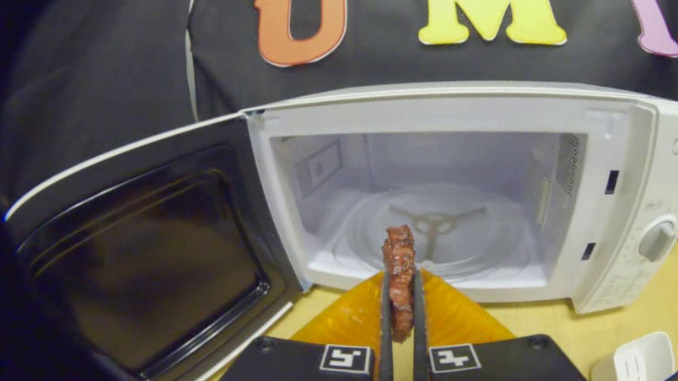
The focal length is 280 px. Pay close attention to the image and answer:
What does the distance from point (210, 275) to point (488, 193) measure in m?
0.410

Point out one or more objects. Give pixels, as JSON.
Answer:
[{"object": "single glass turntable", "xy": [439, 237]}]

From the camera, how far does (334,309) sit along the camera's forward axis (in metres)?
0.108

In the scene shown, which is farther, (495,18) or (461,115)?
(495,18)

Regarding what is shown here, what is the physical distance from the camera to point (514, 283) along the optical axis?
0.733 feet

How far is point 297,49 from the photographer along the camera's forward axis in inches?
24.90

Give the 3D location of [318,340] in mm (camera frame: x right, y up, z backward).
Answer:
(-10, -62, -85)

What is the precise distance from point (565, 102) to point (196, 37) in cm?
107.8

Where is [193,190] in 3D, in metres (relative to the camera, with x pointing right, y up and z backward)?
(-0.130, -0.003, -0.217)

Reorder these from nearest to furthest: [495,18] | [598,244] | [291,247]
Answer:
[598,244] < [291,247] < [495,18]

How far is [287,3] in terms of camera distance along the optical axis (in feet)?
1.914

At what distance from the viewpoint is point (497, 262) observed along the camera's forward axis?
0.260m

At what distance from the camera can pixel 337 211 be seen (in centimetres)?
40.1

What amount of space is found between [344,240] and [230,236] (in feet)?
0.517

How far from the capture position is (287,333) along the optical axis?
0.896 feet

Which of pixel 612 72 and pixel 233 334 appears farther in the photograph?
pixel 612 72

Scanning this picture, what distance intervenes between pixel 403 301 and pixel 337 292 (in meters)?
0.234

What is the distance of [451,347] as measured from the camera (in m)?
0.067
